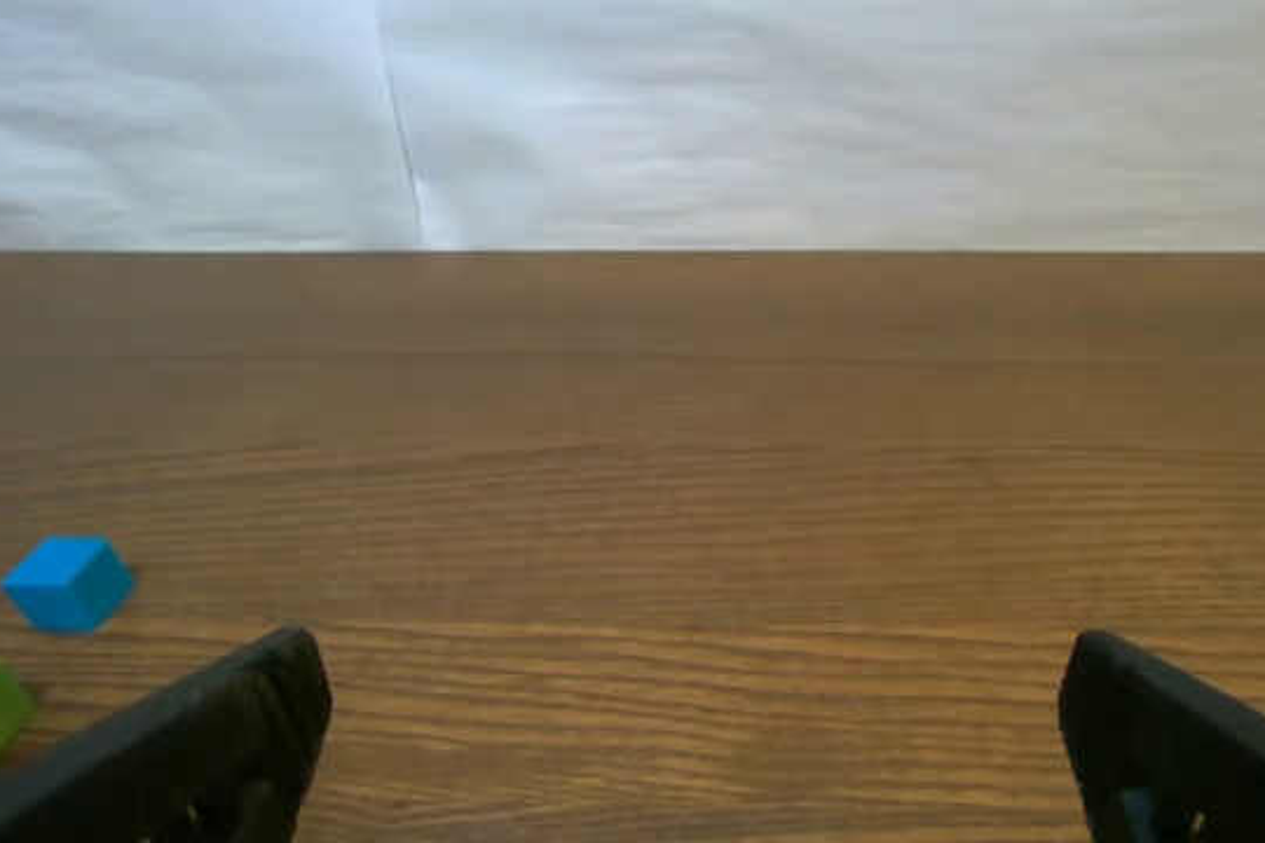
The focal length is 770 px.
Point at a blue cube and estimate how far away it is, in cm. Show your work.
Position in the image: (69, 581)
Edge pixels: (37, 543), (102, 624)
Apparent size = sqrt((102 - 37)^2 + (624 - 543)^2) = 104 px
True size: about 4.2 cm
Depth = focal length * true size / apparent size = 770 * 4.2 / 104 = 31.1 cm
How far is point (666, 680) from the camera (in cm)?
28.6
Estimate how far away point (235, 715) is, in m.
0.083
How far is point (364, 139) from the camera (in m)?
0.571
